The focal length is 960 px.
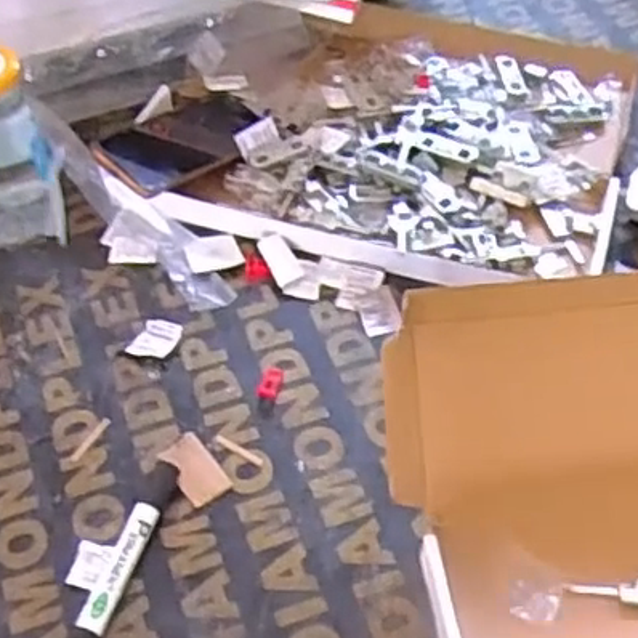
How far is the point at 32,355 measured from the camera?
28.70 inches

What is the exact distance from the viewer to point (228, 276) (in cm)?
77.3

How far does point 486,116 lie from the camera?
890mm

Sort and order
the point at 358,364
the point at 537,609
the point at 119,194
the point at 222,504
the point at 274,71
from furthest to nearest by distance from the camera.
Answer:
the point at 274,71 → the point at 119,194 → the point at 358,364 → the point at 222,504 → the point at 537,609

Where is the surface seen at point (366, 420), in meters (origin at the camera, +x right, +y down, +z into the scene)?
(0.034, 0.073, 0.692)

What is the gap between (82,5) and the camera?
0.909m

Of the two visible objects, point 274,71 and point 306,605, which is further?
point 274,71

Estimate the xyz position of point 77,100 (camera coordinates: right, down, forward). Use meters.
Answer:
(-0.227, -0.206, 0.912)

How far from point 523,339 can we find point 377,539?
164 mm

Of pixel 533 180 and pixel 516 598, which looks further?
pixel 533 180

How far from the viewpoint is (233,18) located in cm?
97.2

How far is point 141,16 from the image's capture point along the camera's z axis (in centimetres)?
88.7

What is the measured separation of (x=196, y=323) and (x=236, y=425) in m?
0.101

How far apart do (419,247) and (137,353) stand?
23.9cm

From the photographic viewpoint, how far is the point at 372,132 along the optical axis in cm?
86.7

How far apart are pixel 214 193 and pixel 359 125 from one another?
6.14 inches

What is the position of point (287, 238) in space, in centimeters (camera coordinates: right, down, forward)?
(-2.6, -6.6, 78.9)

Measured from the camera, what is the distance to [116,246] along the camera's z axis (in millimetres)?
798

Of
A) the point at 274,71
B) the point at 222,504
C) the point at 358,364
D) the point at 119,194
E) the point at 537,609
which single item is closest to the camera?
the point at 537,609

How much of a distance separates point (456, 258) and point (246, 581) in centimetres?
31.3

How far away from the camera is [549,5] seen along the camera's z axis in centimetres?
103.8

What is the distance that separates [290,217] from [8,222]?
9.25 inches

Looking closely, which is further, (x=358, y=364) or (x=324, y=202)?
(x=324, y=202)
